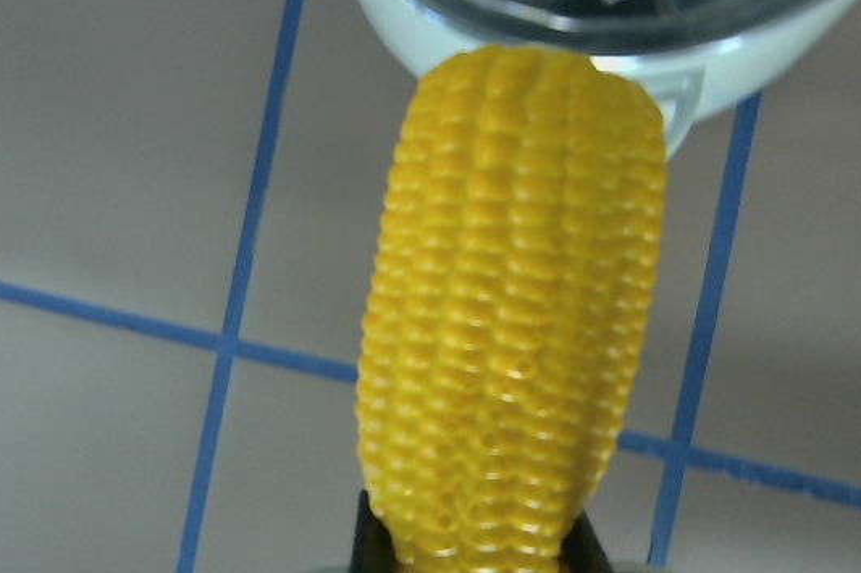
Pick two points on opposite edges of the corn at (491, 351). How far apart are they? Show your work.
Physical size ≈ 5.0 cm
Opposite edges: (363, 329), (632, 377)
Apparent size = √((632 - 363)² + (377 - 329)²) = 273 px
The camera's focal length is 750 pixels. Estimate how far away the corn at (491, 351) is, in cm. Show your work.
Depth = focal length · physical size / apparent size = 750 · 5.0 / 273 = 13.7 cm
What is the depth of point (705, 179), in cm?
35.9
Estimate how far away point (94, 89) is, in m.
0.41
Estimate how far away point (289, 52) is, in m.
0.39
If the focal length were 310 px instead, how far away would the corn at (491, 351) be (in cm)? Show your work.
Depth = focal length · physical size / apparent size = 310 · 5.0 / 273 = 5.7 cm
